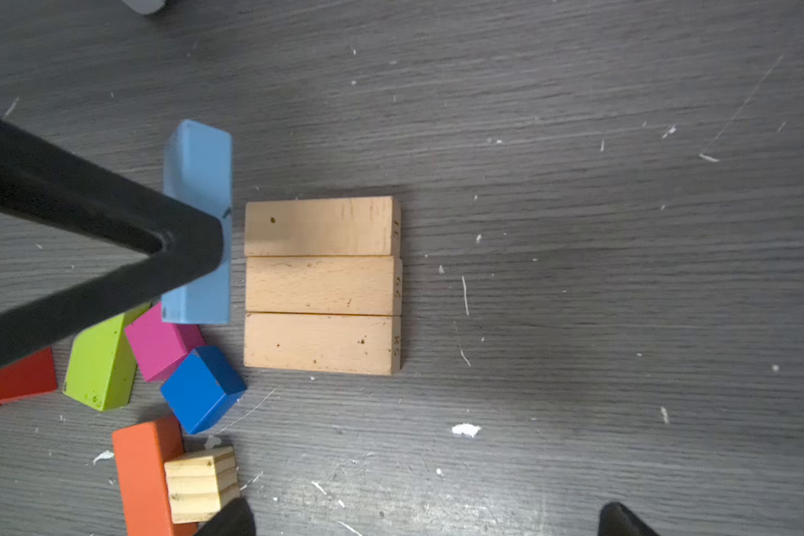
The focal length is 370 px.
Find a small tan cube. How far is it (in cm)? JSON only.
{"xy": [200, 474], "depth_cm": 18.5}
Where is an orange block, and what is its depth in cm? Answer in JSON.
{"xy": [148, 444], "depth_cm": 19.0}
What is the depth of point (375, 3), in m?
0.181
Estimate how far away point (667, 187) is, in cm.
14.8
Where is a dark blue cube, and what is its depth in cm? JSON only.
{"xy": [203, 389], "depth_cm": 18.3}
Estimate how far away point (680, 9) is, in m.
0.148
